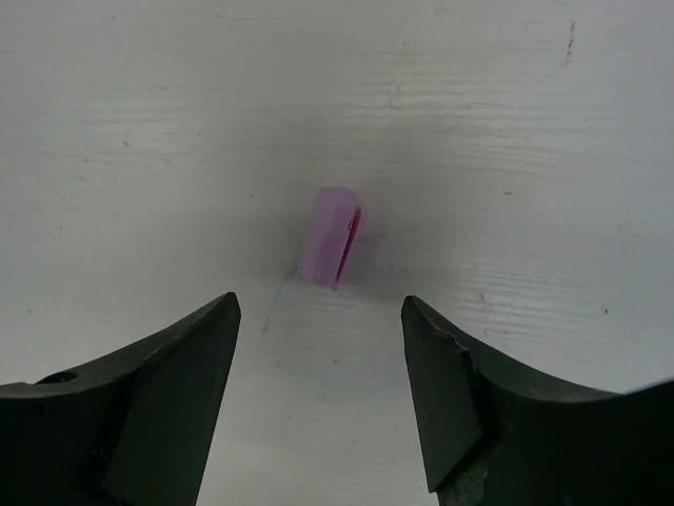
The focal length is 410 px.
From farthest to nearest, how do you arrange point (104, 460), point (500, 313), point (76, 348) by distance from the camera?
point (76, 348) > point (500, 313) > point (104, 460)

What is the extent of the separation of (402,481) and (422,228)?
13.9 centimetres

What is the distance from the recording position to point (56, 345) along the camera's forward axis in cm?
23.7

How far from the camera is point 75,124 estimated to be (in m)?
0.200

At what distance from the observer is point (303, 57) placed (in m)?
0.175

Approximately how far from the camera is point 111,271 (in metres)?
0.218

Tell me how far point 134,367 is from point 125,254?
0.153 m

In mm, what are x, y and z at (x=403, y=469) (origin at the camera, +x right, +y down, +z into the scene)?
(36, 113, 220)

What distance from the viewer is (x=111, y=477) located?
6.9 cm

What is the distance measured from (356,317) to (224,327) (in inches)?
3.35

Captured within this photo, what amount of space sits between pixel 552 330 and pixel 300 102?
153mm

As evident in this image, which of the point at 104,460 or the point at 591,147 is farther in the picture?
the point at 591,147

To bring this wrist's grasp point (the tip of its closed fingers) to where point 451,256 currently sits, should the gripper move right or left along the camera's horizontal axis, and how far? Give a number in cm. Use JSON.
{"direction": "right", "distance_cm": 5.8}

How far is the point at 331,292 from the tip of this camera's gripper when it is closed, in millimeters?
51

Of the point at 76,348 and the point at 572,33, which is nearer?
the point at 572,33

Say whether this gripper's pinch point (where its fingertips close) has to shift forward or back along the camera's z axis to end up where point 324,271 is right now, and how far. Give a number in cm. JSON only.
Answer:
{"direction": "forward", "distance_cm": 2.8}

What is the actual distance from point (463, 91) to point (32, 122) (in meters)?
0.207

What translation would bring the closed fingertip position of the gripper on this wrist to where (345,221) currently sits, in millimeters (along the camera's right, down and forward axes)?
(10, -32, 22)

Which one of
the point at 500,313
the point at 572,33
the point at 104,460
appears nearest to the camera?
the point at 104,460

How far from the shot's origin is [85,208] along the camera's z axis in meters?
0.211

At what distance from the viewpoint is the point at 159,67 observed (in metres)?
0.186

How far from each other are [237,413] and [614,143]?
22.3 cm

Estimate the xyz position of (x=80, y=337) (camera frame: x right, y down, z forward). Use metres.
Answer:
(-0.147, 0.045, 0.233)

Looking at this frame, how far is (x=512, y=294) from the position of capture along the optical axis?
18.7 cm

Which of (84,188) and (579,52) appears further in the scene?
(84,188)

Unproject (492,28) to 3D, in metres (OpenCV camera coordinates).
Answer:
(0.061, -0.091, 0.161)

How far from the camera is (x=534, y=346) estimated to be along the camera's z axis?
7.52 inches
